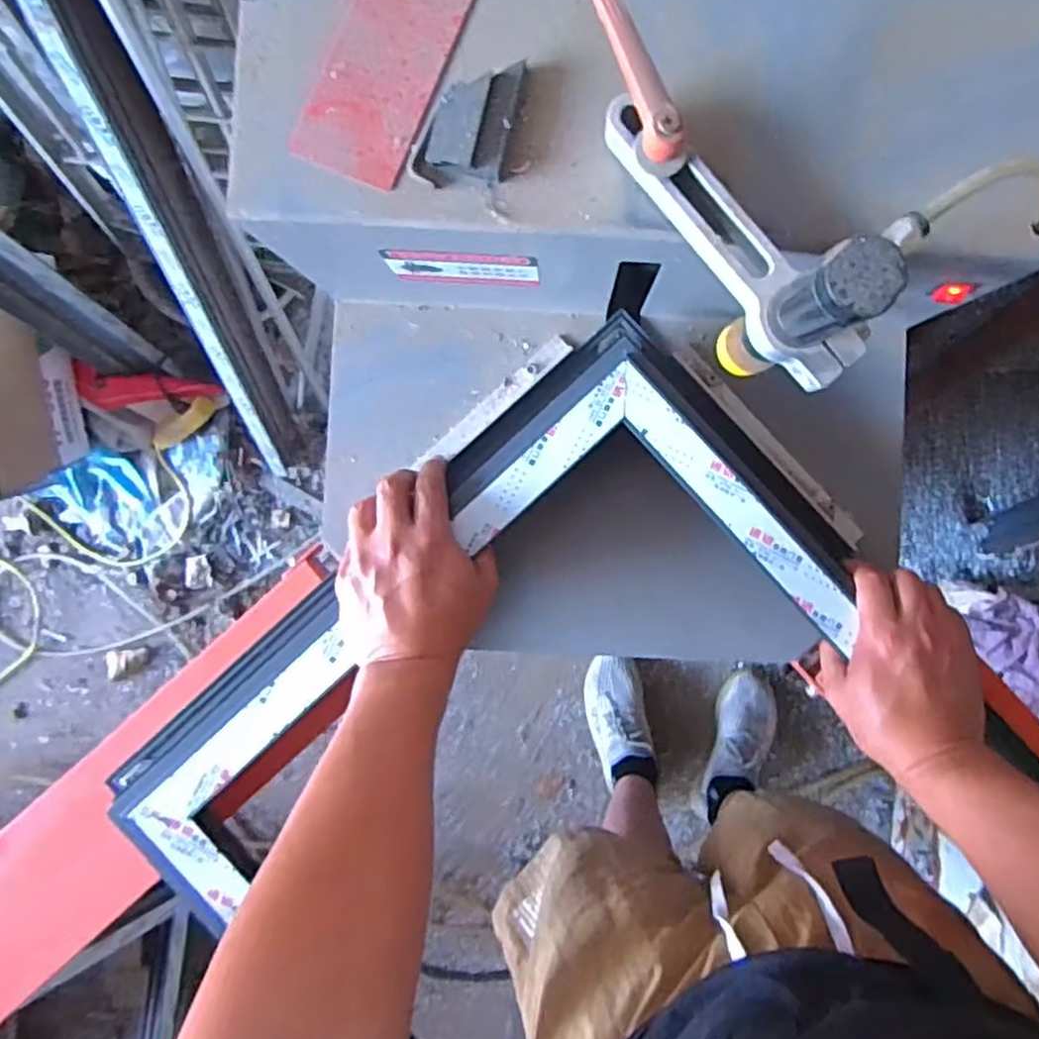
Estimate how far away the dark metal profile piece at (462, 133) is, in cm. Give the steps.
Endpoints: (520, 61), (488, 189)
Actual size: about 7.7 cm
Size in pixels = sqrt((520 - 488)^2 + (189 - 61)^2) = 132 px
Focal length: about 720 px
Depth = focal length * actual size / size in pixels = 720 * 7.7 / 132 = 42.0 cm
